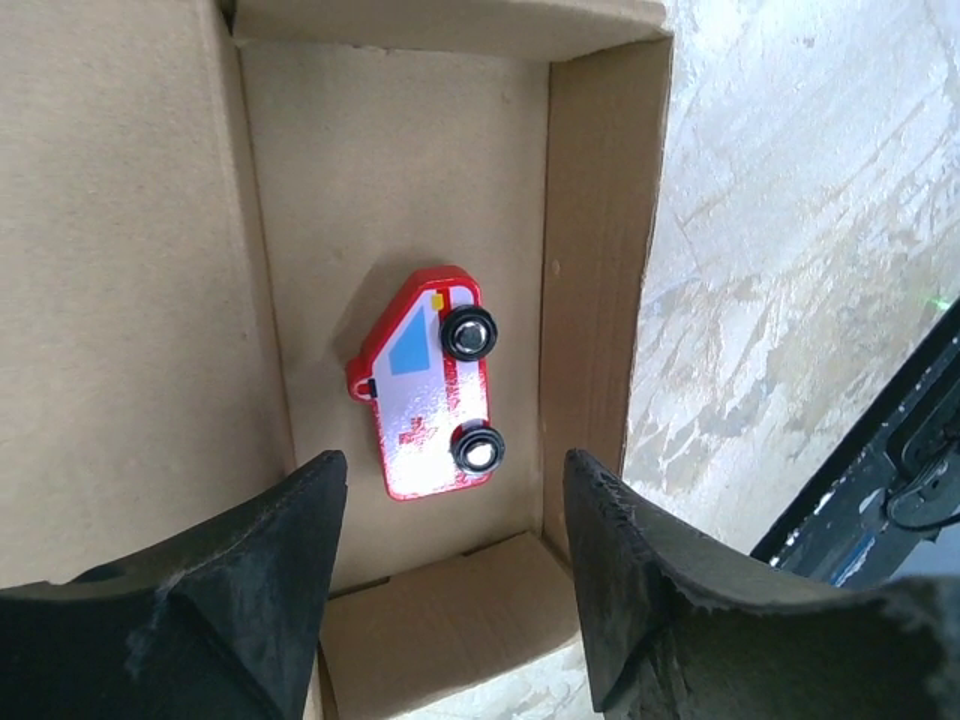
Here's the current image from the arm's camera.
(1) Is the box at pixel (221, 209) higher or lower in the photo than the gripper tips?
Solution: Higher.
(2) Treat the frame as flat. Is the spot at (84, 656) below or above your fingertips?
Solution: Below.
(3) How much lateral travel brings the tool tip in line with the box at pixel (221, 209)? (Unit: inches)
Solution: 1.6 in left.
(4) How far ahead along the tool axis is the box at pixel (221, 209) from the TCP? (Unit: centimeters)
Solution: About 1.0 cm.
